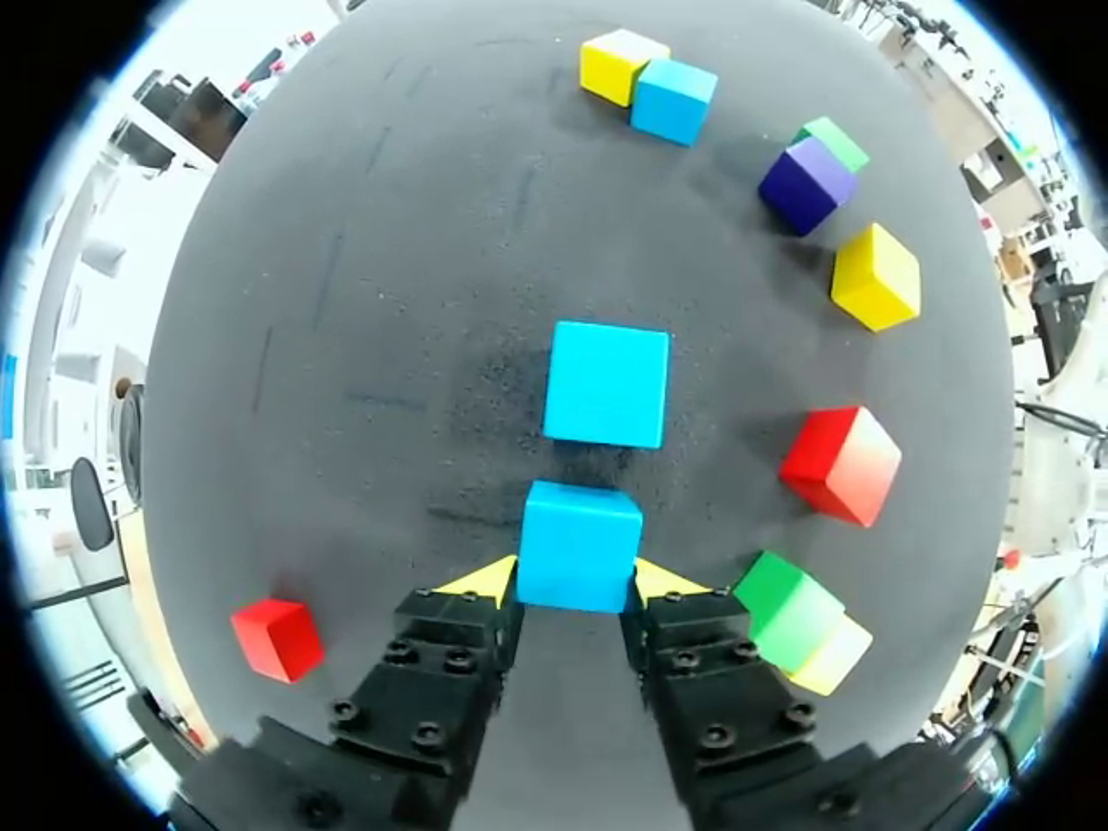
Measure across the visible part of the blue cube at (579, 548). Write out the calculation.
Real size ≈ 3.0 cm
Endpoints: (519, 540), (636, 557)
Size in the image = √((636 − 519)² + (557 − 540)²) = 118 px
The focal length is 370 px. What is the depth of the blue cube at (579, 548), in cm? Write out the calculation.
Depth = focal length × real size / size in the image = 370 × 3.0 / 118 = 9.4 cm
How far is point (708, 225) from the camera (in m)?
0.123
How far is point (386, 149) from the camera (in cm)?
12.7
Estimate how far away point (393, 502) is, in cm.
12.1
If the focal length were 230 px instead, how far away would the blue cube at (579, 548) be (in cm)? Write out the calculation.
Depth = focal length × real size / size in the image = 230 × 3.0 / 118 = 5.8 cm
